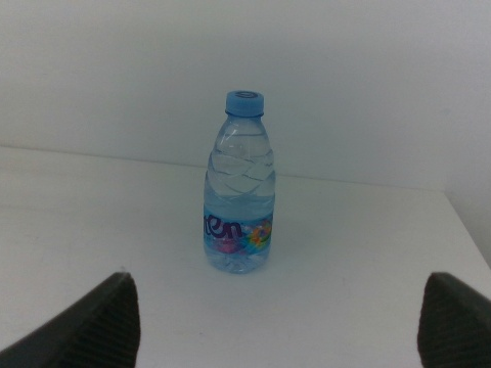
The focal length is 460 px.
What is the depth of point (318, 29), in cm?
58.0
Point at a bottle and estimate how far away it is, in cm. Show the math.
Location: (240, 174)
Endpoints: (239, 91), (239, 273)
Apparent size = 273 - 91 = 182 px
Actual size ≈ 16.8 cm
Depth = focal length · actual size / apparent size = 460 · 16.8 / 182 = 42.5 cm
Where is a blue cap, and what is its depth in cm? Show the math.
Location: (246, 101)
Endpoints: (226, 103), (263, 103)
Apparent size = 263 - 226 = 37 px
Actual size ≈ 3.0 cm
Depth = focal length · actual size / apparent size = 460 · 3.0 / 37 = 37.3 cm
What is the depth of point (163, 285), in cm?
41.9
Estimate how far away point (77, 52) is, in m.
0.621
